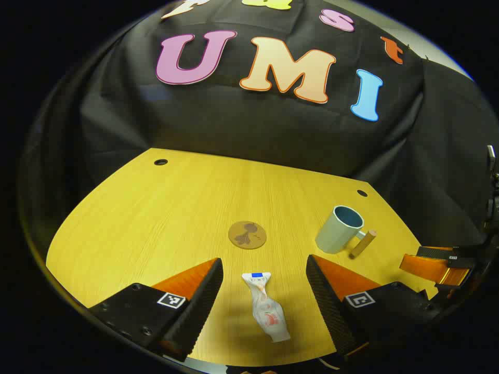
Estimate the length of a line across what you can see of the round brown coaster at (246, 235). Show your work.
Real size ~ 7.9 cm
Edges: (228, 235), (266, 235)
Size in the image = 266 - 228 = 38 px
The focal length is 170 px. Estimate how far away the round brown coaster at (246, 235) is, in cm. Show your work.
Depth = focal length * real size / size in the image = 170 * 7.9 / 38 = 35.3 cm
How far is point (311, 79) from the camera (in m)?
0.47
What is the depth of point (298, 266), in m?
0.29
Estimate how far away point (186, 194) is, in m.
0.41
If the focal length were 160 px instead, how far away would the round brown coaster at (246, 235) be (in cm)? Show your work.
Depth = focal length * real size / size in the image = 160 * 7.9 / 38 = 33.3 cm
